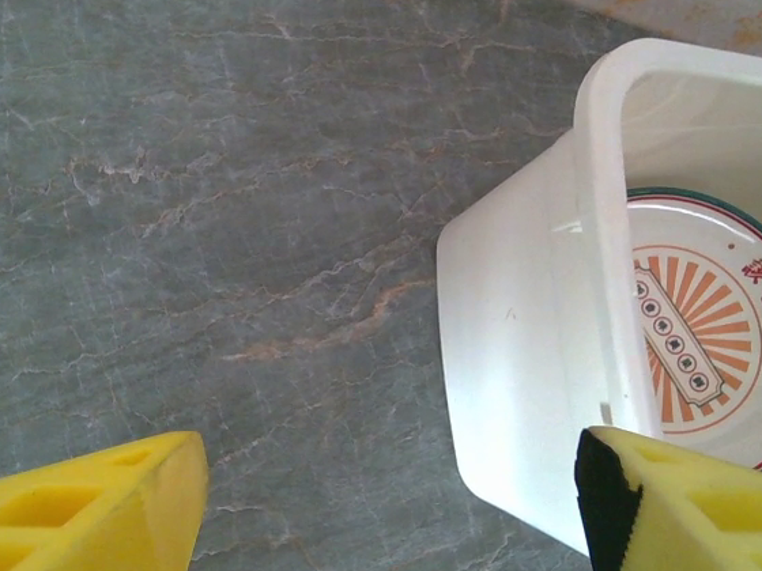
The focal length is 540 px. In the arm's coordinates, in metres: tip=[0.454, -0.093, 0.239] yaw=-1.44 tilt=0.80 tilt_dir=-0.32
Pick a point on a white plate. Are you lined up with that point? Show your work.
White plate: at (719, 283)
Where the gripper would land if lowered vertically: (230, 415)
Error right in the image ~ 0.281 m
Error up in the image ~ 0.073 m
Image right, in the arm's axes = (cos(yaw), sin(yaw)) = (cos(-1.44), sin(-1.44)) = (0.130, -0.991)
Image up, in the arm's axes = (-sin(yaw), cos(yaw)) = (0.991, 0.130)
Move = error right * image right + error up * image up = 0.281 * (0.130, -0.991) + 0.073 * (0.991, 0.130) = (0.109, -0.269) m
New position = tip + move = (0.454, -0.093) + (0.109, -0.269) = (0.563, -0.362) m
Length of the move = sqrt(0.109**2 + (-0.269)**2) = 0.290 m
Lined up (within 0.02 m)? 0.290 >= 0.02, so no
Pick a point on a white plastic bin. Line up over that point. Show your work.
White plastic bin: at (540, 325)
Where the gripper would land if lowered vertically: (230, 415)
Error right in the image ~ 0.122 m
Error up in the image ~ 0.039 m
Image right, in the arm's axes = (cos(yaw), sin(yaw)) = (cos(-1.44), sin(-1.44)) = (0.130, -0.991)
Image up, in the arm's axes = (-sin(yaw), cos(yaw)) = (0.991, 0.130)
Move = error right * image right + error up * image up = 0.122 * (0.130, -0.991) + 0.039 * (0.991, 0.130) = (0.055, -0.116) m
New position = tip + move = (0.454, -0.093) + (0.055, -0.116) = (0.509, -0.209) m
Length of the move = sqrt(0.055**2 + (-0.116)**2) = 0.128 m
Lined up before the move (within 0.02 m)? 0.128 >= 0.02, so no
